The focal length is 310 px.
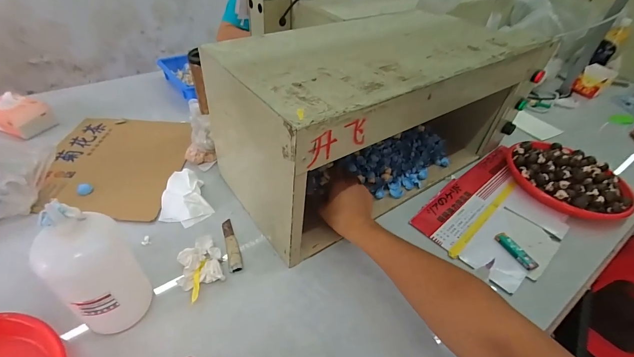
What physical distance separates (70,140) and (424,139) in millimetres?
860

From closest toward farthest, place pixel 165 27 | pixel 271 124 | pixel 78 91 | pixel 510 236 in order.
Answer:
pixel 271 124 → pixel 510 236 → pixel 78 91 → pixel 165 27

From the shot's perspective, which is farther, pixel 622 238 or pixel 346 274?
pixel 622 238

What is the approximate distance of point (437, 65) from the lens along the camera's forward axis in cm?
51.1

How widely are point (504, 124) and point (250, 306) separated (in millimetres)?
691

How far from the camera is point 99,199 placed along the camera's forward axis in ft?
1.998

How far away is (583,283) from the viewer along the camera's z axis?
54.7cm

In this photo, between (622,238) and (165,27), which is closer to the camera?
(622,238)

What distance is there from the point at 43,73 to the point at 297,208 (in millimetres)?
1970

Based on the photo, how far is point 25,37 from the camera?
5.107 ft

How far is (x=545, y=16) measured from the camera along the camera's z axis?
1.070 metres

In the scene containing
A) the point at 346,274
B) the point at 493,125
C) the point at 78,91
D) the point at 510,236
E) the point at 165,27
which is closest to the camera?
the point at 346,274

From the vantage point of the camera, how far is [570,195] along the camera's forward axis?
0.645 meters

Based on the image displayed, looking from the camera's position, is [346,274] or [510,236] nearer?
[346,274]

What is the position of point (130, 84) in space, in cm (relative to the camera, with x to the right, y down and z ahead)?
(-56.6, -28.3, 93.1)

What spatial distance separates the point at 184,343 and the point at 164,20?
205.1 centimetres

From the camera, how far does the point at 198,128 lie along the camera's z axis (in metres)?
0.683

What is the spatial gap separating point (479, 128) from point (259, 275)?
0.598m

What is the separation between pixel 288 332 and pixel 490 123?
2.061 ft

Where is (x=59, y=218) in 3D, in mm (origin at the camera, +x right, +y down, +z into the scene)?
(-279, 44, 328)

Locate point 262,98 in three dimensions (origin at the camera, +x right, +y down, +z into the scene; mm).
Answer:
(-70, -101, 395)

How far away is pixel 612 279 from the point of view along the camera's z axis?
3.244 feet

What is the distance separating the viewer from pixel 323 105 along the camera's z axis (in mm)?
393
